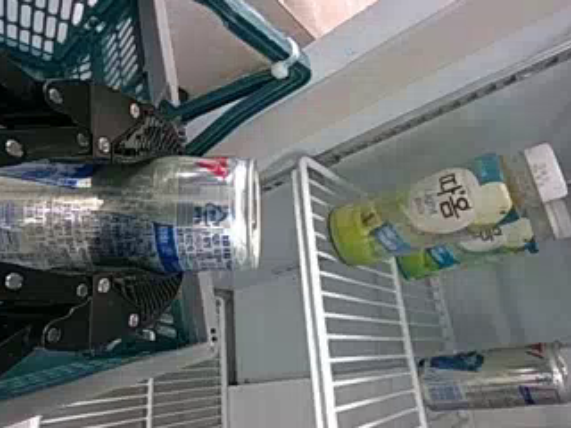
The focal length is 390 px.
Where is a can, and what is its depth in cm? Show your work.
Position in the image: (500, 378)
Edges: (422, 382), (566, 372)
Size in the image = sqrt((566 - 422)^2 + (382 - 372)^2) = 144 px
Physical size: about 12.7 cm
Distance = focal length * physical size / size in the image = 390 * 12.7 / 144 = 34.4 cm
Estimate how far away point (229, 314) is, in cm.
80.9
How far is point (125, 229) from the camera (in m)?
0.155
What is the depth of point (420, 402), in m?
0.385
